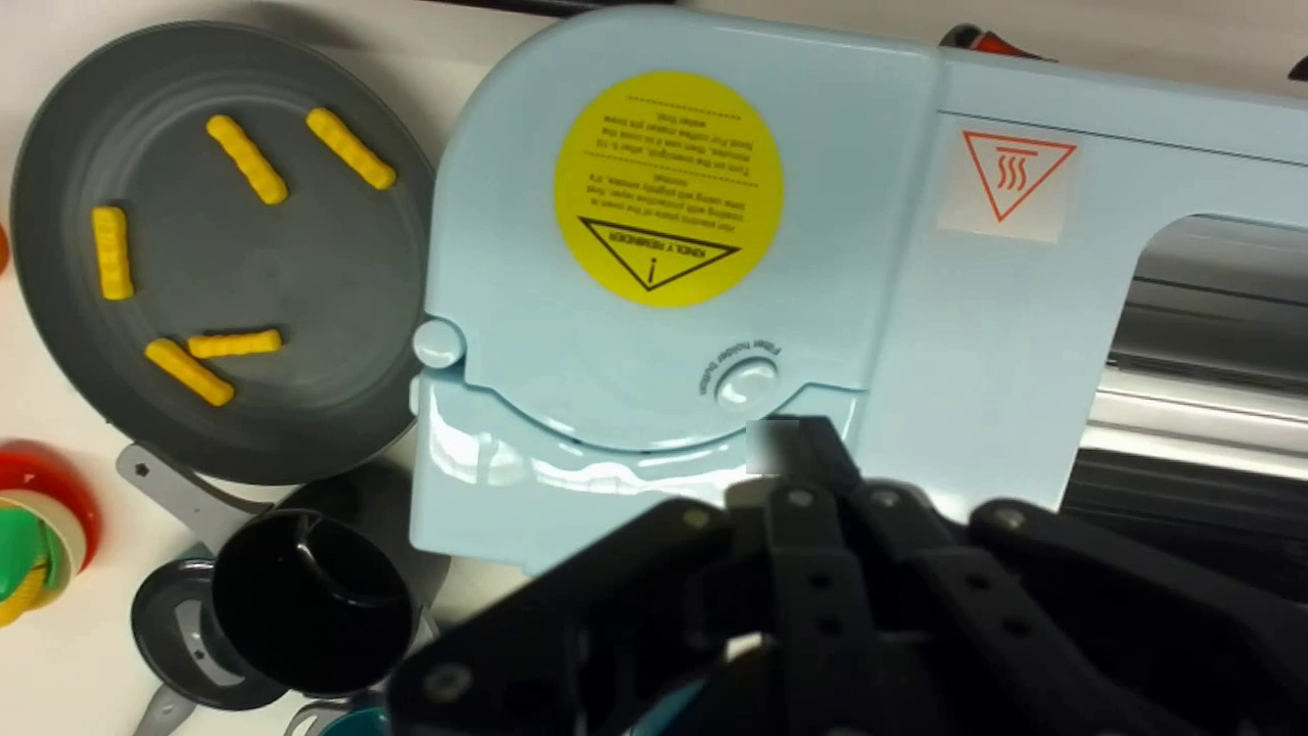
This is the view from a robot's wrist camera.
Please determine how far apart the grey pan seen at [307, 267] and the yellow oval label seen at [669, 162] are. [inches] Roughly is fine.
Answer:
12 inches
Can the hand, opened 4 inches, get around the yellow oval label seen at [669, 162]? Yes or no?
Answer:
yes
The yellow oval label seen at [669, 162] or the grey pan seen at [307, 267]: which one is nearer the camera?
Answer:
the yellow oval label
